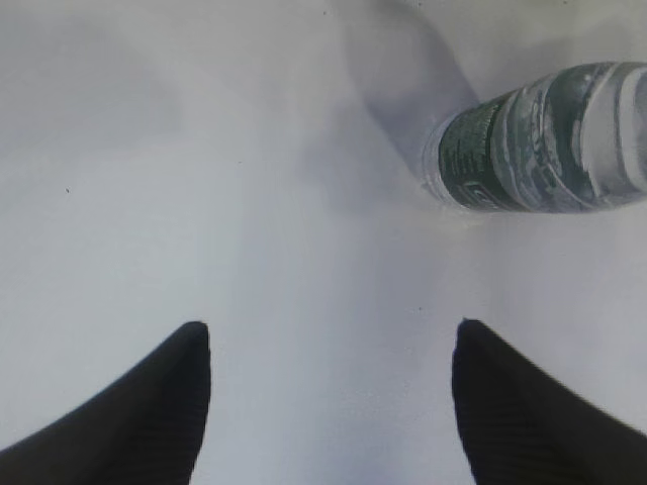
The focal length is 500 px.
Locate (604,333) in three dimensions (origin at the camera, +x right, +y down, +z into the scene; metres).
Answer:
(0.176, 0.068, 0.315)

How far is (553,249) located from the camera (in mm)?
306

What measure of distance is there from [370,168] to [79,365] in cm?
18.5

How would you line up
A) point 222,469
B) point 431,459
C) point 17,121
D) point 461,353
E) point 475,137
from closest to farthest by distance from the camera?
point 461,353 → point 475,137 → point 17,121 → point 222,469 → point 431,459

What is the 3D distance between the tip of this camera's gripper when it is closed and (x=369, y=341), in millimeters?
170

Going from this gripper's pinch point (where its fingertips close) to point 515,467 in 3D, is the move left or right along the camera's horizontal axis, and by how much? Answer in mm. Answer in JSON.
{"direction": "right", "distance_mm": 31}

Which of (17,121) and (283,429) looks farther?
(283,429)

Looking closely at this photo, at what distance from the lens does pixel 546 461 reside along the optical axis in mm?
75

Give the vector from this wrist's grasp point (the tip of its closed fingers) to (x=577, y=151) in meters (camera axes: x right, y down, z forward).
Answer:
(0.086, -0.058, 0.054)

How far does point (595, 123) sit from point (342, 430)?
20.6cm

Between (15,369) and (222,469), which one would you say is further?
(222,469)

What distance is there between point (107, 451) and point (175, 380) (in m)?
0.03

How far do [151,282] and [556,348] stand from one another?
24.3 centimetres

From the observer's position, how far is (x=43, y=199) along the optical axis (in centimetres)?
25.0

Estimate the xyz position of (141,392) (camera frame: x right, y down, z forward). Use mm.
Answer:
(-31, 29, 86)

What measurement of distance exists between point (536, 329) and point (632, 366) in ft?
0.24

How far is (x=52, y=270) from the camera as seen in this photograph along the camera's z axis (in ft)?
0.83

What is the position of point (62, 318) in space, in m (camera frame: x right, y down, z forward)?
(-0.132, 0.047, 0.254)

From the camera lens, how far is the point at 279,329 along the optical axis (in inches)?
10.82

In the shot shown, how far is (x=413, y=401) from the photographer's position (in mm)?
292

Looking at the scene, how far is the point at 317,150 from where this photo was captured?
0.904ft

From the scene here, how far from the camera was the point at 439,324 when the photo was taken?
29.3cm

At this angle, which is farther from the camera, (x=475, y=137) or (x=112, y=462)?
(x=475, y=137)

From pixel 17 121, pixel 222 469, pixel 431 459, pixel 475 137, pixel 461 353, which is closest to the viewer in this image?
pixel 461 353

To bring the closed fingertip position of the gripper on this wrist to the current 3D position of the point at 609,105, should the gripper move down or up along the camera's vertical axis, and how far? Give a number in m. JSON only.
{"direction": "up", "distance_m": 0.072}

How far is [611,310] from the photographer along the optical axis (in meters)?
0.32
